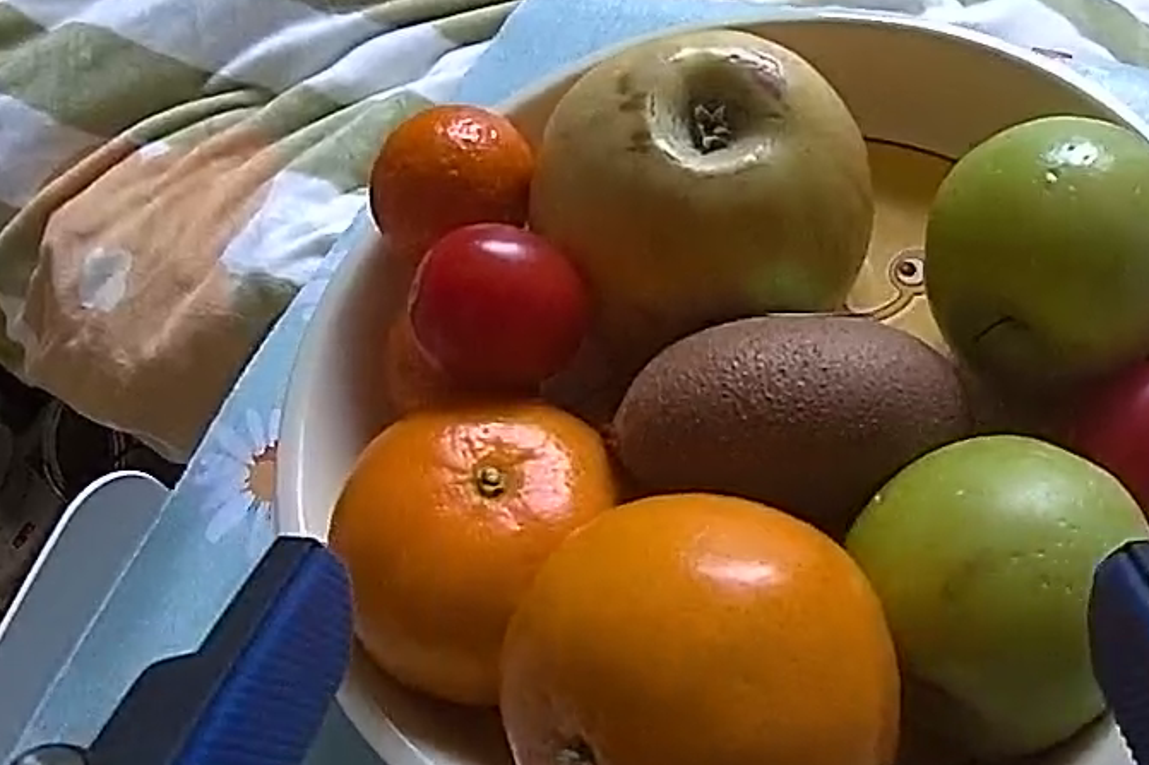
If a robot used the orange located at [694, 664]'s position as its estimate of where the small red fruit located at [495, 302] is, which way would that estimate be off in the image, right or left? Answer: right
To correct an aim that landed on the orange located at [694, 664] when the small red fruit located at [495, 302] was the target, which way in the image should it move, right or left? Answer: left
